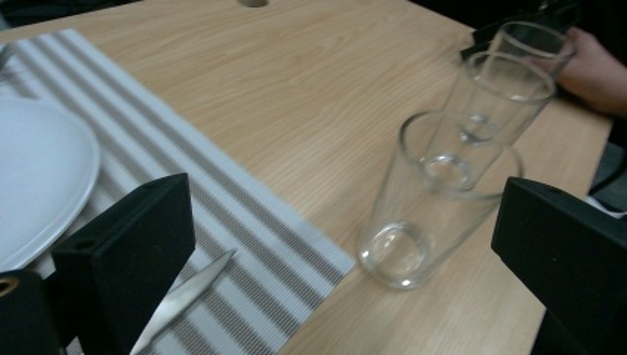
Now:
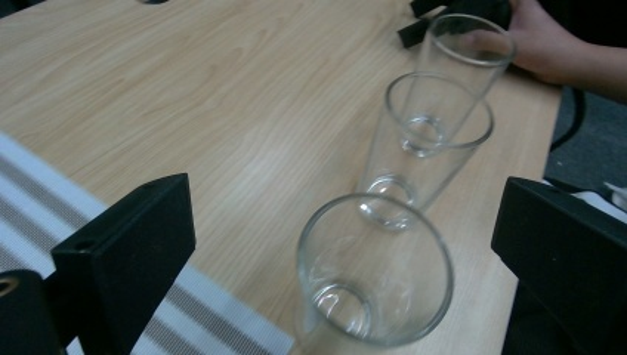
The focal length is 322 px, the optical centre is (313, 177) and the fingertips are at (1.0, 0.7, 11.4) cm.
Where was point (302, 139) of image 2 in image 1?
[371, 118]
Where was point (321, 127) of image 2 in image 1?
[387, 113]
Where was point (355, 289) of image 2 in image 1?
[413, 232]
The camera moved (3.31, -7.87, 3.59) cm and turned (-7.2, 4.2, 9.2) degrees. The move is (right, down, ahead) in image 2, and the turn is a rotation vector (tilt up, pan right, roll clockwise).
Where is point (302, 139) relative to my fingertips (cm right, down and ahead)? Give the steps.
Same point in image 1: (371, 118)
Lens distortion: small
Without the rotation = (371, 118) rotated by (7.2, -4.2, -9.2) degrees = (335, 69)
Parallax in y = 69 - 139 = -70 px
Pixels from centre = 69 - 177 = -108 px
Depth = (focal length × move down - pixels from centre × move ahead) / parallax = (322 × (-7.87) - (-108) × 3.59) / (-70) = (-2534.14 - (-387.72)) / (-70) = -2146.42 / (-70) = 30.7 cm
Right of the camera = (x - centre x) × depth / focal length = (302 - 313) × 30.7 / 322 = -1.0 cm
Down from the camera = (y - centre y) × depth / focal length = (139 - 177) × 30.7 / 322 = -3.6 cm
From the fingertips = (right, down, depth) - fingertips = (-1.0, -3.6, 30.7) - (1.0, 0.7, 11.4) = (-2.0, -4.3, 19.3) cm
Between the fingers? no
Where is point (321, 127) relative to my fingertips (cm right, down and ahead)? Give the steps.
Same point in image 1: (387, 113)
Lens distortion: small
Without the rotation = (387, 113) rotated by (7.2, -4.2, -9.2) degrees = (350, 61)
Parallax in y = 61 - 127 = -66 px
Pixels from centre = 61 - 177 = -116 px
Depth = (focal length × move down - pixels from centre × move ahead) / parallax = (322 × (-7.87) - (-116) × 3.59) / (-66) = (-2534.14 - (-416.44)) / (-66) = -2117.7 / (-66) = 32.1 cm
Right of the camera = (x - centre x) × depth / focal length = (321 - 313) × 32.1 / 322 = 0.8 cm
Down from the camera = (y - centre y) × depth / focal length = (127 - 177) × 32.1 / 322 = -5.0 cm
From the fingertips = (right, down, depth) - fingertips = (0.8, -5.0, 32.1) - (1.0, 0.7, 11.4) = (-0.2, -5.7, 20.7) cm
Between the fingers? no
